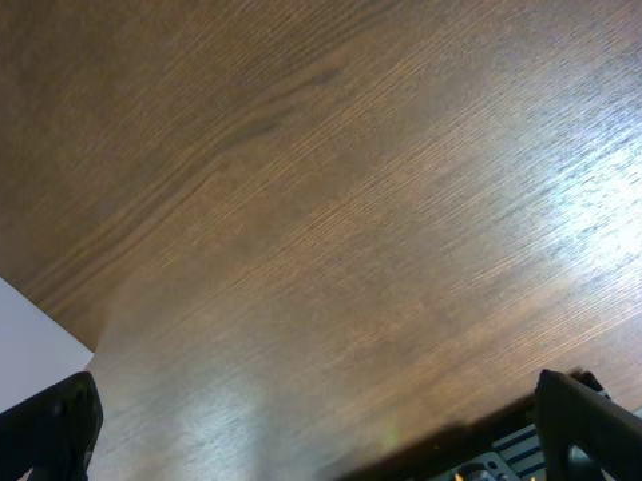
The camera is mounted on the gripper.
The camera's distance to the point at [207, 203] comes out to 31.7 cm.
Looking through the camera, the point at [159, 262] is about 33.8 cm away.
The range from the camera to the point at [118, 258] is 33.8 cm.
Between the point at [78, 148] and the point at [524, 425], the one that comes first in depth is the point at [78, 148].
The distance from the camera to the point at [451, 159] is 29.9 cm.
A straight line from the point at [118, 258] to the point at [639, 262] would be 39.8 cm long.
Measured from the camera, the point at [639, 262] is 32.7 cm away.
